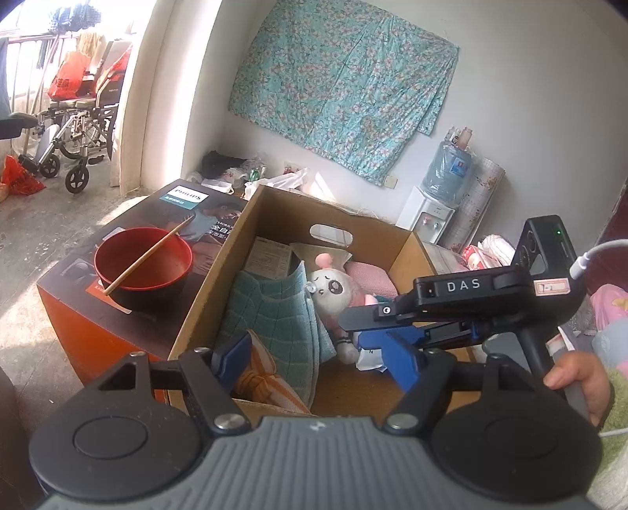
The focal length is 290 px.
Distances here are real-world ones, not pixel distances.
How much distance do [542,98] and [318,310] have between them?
247.9cm

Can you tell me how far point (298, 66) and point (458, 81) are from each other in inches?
43.52

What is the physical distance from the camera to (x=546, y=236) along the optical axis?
0.605 ft

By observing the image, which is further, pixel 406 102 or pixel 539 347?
pixel 406 102

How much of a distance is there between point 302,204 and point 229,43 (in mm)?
1523

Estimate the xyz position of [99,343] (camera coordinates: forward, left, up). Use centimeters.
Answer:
(35.9, 34.8, -12.1)

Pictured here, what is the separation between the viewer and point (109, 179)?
1456mm

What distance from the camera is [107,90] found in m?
1.117

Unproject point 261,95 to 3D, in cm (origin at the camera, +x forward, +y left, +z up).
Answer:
(169.0, 38.0, 115.8)

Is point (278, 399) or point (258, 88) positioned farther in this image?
point (258, 88)

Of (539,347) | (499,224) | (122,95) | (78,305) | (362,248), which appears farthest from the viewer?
(499,224)

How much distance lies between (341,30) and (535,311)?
2.030m

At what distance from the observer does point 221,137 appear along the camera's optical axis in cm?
187.6

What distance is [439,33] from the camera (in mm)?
1380

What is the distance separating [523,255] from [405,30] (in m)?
1.995

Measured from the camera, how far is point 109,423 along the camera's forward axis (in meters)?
0.048

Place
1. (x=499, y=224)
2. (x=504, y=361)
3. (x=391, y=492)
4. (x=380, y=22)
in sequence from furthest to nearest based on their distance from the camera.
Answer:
(x=499, y=224)
(x=380, y=22)
(x=504, y=361)
(x=391, y=492)

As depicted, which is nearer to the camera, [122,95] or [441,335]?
[441,335]

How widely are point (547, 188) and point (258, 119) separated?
2.378 meters

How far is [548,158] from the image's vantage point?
172.2 cm

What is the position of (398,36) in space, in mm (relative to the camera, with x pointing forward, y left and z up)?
(1431, -535, 1529)

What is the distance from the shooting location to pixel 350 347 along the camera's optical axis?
14.17 inches

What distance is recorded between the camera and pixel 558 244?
0.177m
